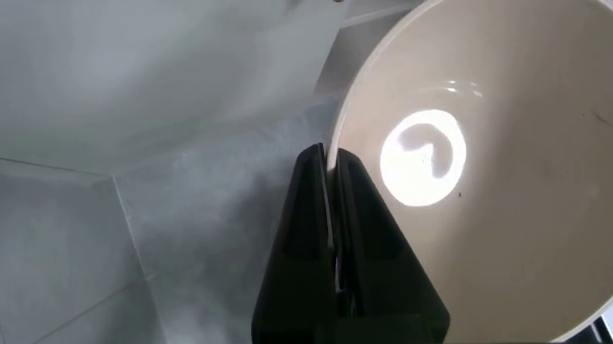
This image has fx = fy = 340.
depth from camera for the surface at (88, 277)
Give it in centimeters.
50.4
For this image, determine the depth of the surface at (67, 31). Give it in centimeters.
22.5
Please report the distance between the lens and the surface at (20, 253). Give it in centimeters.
39.6
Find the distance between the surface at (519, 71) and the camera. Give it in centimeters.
16.3
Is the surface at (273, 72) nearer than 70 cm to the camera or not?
Yep.
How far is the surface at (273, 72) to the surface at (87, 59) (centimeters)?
21.8
